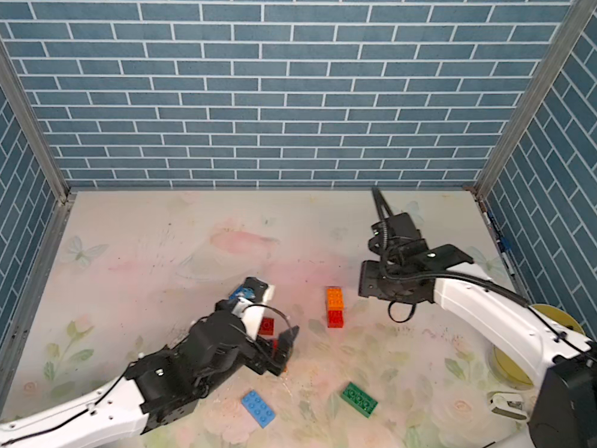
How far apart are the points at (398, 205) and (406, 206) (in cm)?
2.3
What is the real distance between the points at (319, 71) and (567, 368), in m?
0.756
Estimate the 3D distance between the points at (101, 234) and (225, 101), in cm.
46.2
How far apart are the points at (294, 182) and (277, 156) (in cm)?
10.7
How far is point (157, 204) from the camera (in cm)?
120.7
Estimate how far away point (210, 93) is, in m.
1.036
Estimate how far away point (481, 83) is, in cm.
102.6
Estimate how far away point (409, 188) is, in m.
1.270
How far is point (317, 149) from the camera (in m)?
1.168
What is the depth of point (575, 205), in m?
0.919
